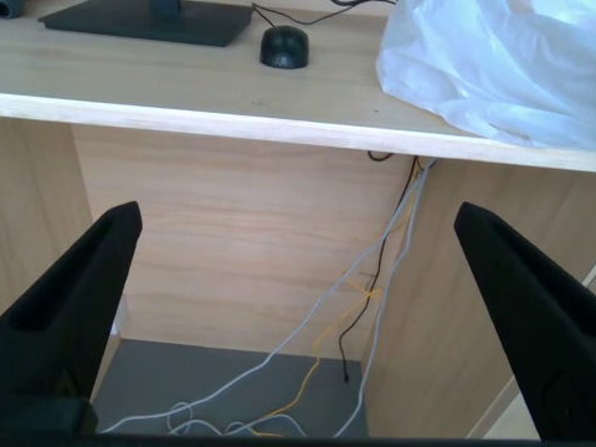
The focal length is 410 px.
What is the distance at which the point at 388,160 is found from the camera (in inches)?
32.56

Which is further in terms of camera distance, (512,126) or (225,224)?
(225,224)

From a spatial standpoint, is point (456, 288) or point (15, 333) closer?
point (15, 333)

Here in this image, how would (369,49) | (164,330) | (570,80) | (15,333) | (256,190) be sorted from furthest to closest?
(164,330) → (256,190) → (369,49) → (570,80) → (15,333)

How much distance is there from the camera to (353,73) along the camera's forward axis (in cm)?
41.8

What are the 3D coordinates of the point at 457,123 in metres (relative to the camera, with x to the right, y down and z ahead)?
(0.118, -0.075, 0.315)

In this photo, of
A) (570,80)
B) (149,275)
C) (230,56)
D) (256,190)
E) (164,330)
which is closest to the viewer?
(570,80)

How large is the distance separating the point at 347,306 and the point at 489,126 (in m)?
0.784

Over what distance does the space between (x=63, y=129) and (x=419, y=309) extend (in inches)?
30.71

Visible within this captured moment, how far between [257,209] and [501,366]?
541 millimetres

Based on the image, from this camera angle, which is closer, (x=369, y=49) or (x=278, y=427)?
(x=369, y=49)

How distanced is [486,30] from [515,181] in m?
0.291

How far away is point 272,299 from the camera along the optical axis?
103.8cm

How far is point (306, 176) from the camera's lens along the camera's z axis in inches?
33.20

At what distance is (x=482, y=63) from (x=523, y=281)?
0.829 ft

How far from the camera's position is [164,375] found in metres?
1.060

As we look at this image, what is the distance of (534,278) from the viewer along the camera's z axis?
99 millimetres

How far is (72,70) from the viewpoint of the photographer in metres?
0.352

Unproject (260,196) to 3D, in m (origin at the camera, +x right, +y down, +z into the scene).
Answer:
(-0.086, -0.056, 0.871)

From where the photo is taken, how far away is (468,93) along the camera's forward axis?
312mm

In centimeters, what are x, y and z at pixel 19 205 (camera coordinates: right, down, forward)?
(-47.9, -3.1, 65.7)

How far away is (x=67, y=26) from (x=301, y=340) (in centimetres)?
90.3

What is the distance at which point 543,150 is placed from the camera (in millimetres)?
299
